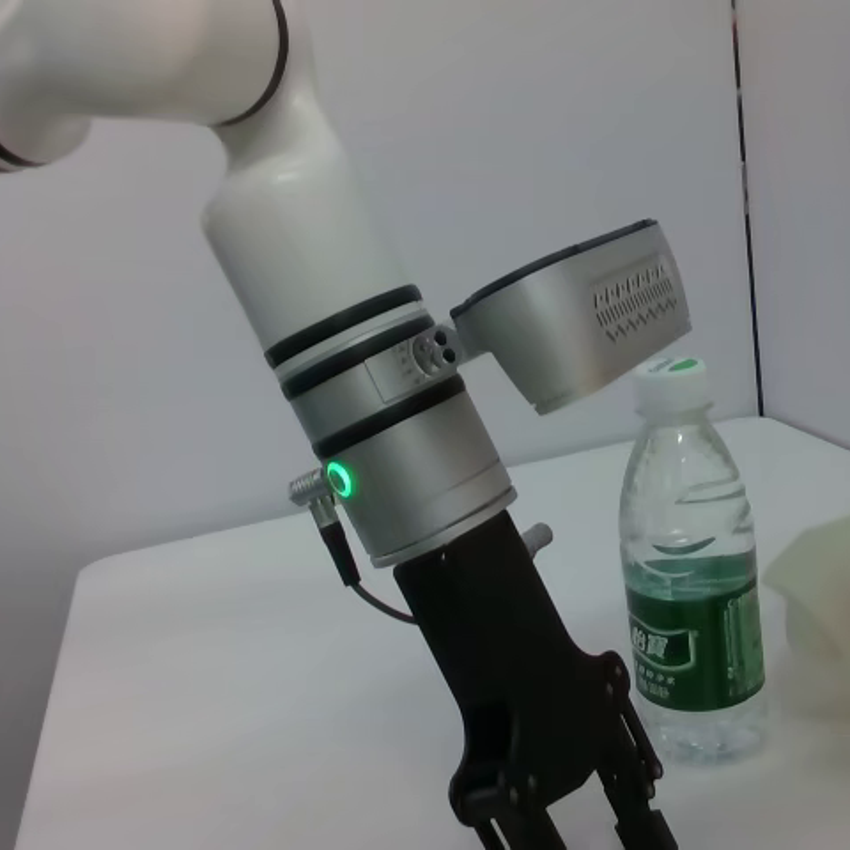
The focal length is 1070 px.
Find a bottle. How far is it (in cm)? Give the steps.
Location: (687, 553)
Edges: (674, 358), (703, 763)
Size in pixels = √((703 − 674)² + (763 − 358)²) = 406 px
Actual size ≈ 18.0 cm
Depth = focal length × actual size ÷ size in pixels = 1070 × 18.0 ÷ 406 = 47.4 cm
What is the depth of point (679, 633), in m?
0.460
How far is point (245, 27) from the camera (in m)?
0.333
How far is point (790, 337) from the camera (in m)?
0.927
